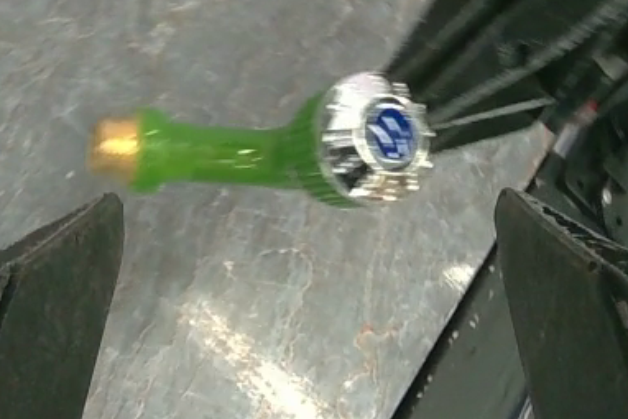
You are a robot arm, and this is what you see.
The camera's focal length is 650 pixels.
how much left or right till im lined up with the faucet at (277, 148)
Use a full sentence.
In the left-right direction, the faucet at (277, 148) is displaced from the claw by 1.1 centimeters to the left.
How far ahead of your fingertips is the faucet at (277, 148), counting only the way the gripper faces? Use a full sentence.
Counting only the direction the gripper points, the faucet at (277, 148) is ahead of the jaw tips by 4.4 centimeters.
